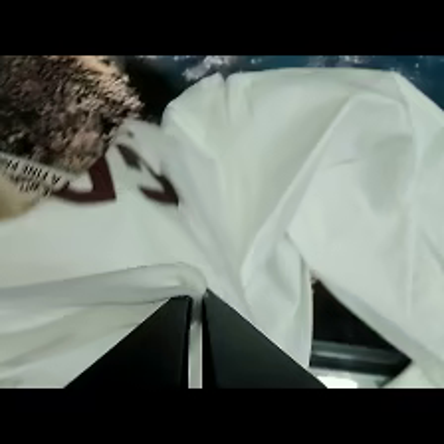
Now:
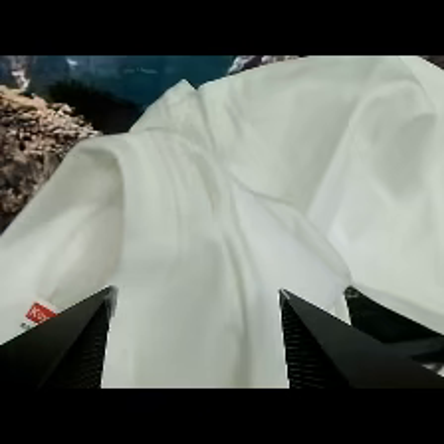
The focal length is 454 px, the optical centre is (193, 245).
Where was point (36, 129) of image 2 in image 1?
[94, 90]
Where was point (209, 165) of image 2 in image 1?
[217, 145]
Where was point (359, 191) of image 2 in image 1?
[342, 199]
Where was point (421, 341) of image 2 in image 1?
[374, 349]
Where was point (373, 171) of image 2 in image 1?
[357, 185]
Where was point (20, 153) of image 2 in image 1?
[74, 106]
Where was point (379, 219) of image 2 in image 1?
[356, 228]
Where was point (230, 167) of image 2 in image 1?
[236, 153]
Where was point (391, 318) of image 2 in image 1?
[351, 320]
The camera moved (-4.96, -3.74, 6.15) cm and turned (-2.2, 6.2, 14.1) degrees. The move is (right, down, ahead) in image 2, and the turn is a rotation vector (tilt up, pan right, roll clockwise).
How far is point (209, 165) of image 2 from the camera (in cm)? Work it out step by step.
In image 1: (217, 145)
Lens distortion: small
With the camera's turn undone = (217, 145) rotated by (2.2, -6.2, -14.1) degrees = (141, 130)
Parallax in x = 141 - 209 = -68 px
Pixels from centre = 141 - 193 = -52 px
Depth = (focal length · move right - pixels from centre · move ahead) / parallax = (454 · (-4.96) - (-52) · 6.15) / (-68) = (-2251.84 - (-319.8)) / (-68) = -1932.04 / (-68) = 28.4 cm
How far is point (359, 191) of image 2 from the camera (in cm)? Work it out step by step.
In image 1: (342, 199)
Lens distortion: small
With the camera's turn undone = (342, 199) rotated by (2.2, -6.2, -14.1) degrees = (273, 155)
Parallax in x = 273 - 359 = -86 px
Pixels from centre = 273 - 193 = 80 px
Depth = (focal length · move right - pixels from centre · move ahead) / parallax = (454 · (-4.96) - 80 · 6.15) / (-86) = (-2251.84 - 492) / (-86) = -2743.84 / (-86) = 31.9 cm
